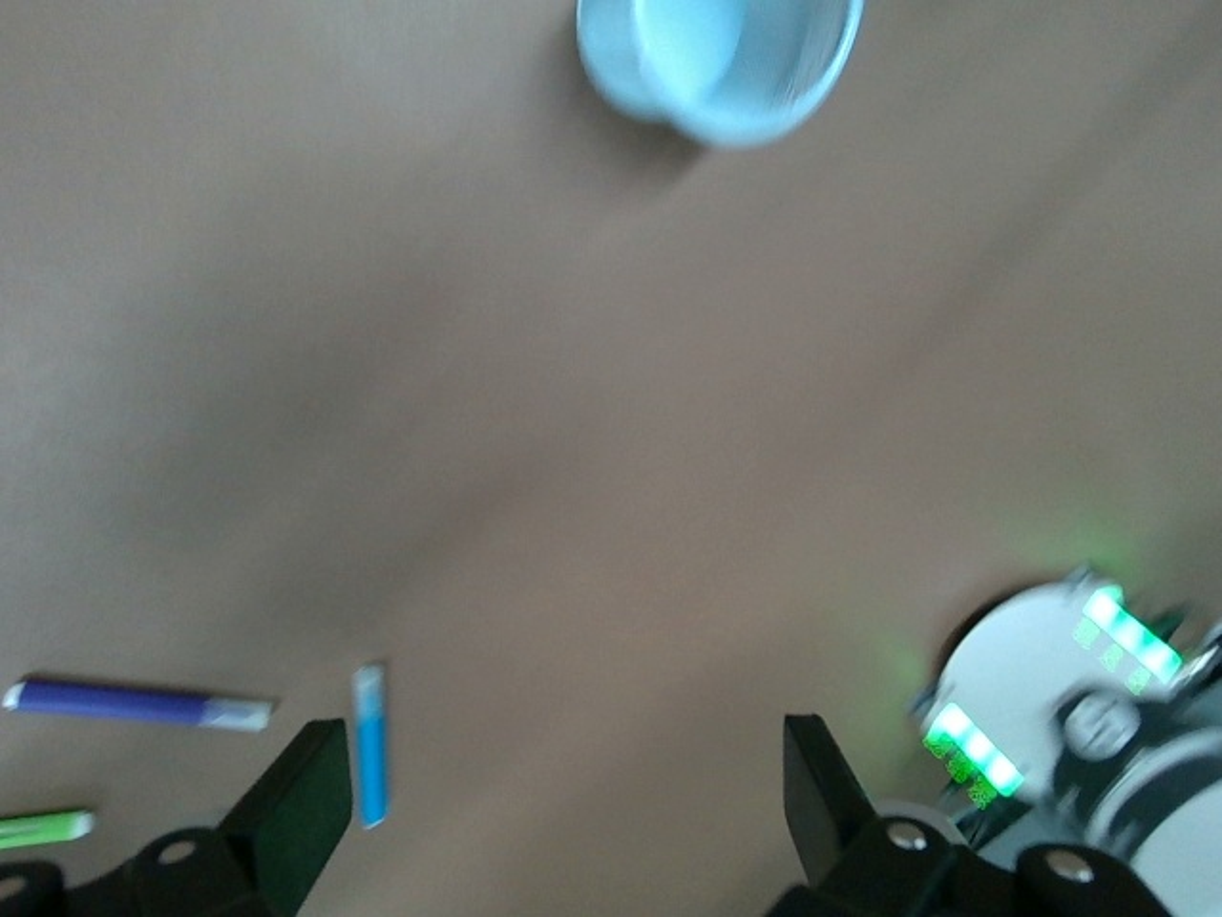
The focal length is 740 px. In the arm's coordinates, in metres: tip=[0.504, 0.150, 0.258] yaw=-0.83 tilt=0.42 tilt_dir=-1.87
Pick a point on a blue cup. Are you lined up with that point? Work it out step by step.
Blue cup: pixel (732, 71)
Going straight down, the gripper lands at: (477, 352)
Offset right in the image ≈ 0.131 m
Offset up in the image ≈ 0.131 m
Image right, in the arm's axes = (cos(yaw), sin(yaw)) = (cos(-0.83), sin(-0.83)) = (0.675, -0.738)
Image up, in the arm's axes = (-sin(yaw), cos(yaw)) = (0.738, 0.675)
Move = offset right · image right + offset up · image up = 0.131 · (0.675, -0.738) + 0.131 · (0.738, 0.675) = (0.185, -0.008) m
Goal = tip + move = (0.504, 0.150) + (0.185, -0.008) = (0.689, 0.142) m
Length of the move = √(0.185² + (-0.008)²) = 0.185 m
Lined up (within 0.02 m)? 0.185 ≥ 0.02, so no
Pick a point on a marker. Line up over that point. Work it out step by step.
Marker: pixel (371, 677)
Going straight down, the gripper lands at: (477, 352)
Offset right in the image ≈ -0.086 m
Offset up in the image ≈ -0.202 m
Image right, in the arm's axes = (cos(yaw), sin(yaw)) = (cos(-0.83), sin(-0.83)) = (0.675, -0.738)
Image up, in the arm's axes = (-sin(yaw), cos(yaw)) = (0.738, 0.675)
Move = offset right · image right + offset up · image up = -0.086 · (0.675, -0.738) + (-0.202) · (0.738, 0.675) = (-0.207, -0.073) m
Goal = tip + move = (0.504, 0.150) + (-0.207, -0.073) = (0.297, 0.077) m
Length of the move = √((-0.207)² + (-0.073)²) = 0.219 m
Lined up before the move (within 0.02 m)? 0.219 ≥ 0.02, so no
